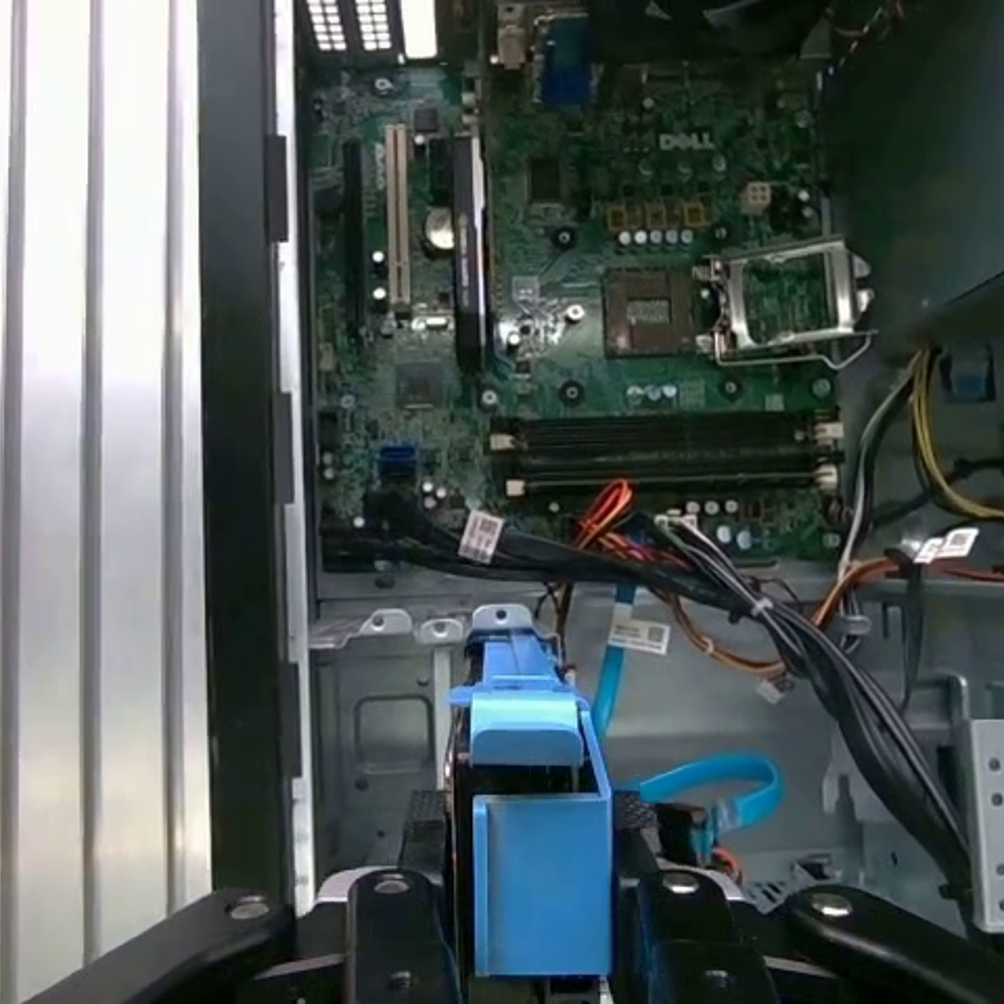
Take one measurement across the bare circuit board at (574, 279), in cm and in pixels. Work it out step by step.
Physical span ≈ 20.5 cm
Edge pixels: (571, 77), (578, 510)
Apparent span = √((578 − 571)² + (510 − 77)²) = 433 px
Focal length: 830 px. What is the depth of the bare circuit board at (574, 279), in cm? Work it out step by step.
Distance from the camera = focal length × physical span / apparent span = 830 × 20.5 / 433 = 39.3 cm
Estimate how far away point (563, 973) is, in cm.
12.5
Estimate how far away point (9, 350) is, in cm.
40.9
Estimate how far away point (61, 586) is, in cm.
40.3
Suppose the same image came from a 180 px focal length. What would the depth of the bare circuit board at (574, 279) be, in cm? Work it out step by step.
Distance from the camera = focal length × physical span / apparent span = 180 × 20.5 / 433 = 8.5 cm
